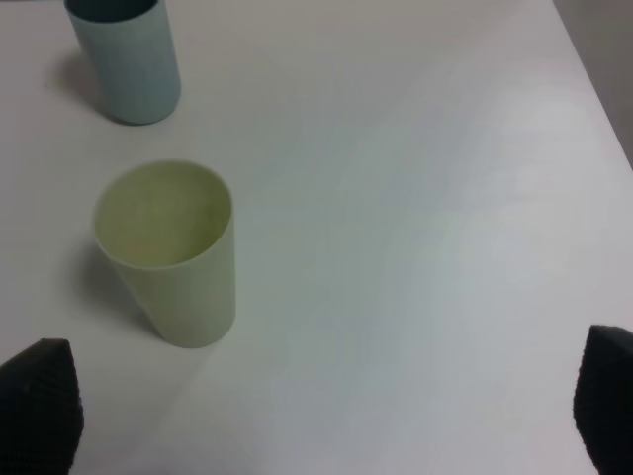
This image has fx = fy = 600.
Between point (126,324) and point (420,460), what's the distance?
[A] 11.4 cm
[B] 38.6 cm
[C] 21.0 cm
C
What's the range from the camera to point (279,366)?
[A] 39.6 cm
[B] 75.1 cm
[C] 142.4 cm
A
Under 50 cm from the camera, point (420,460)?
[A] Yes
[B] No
A
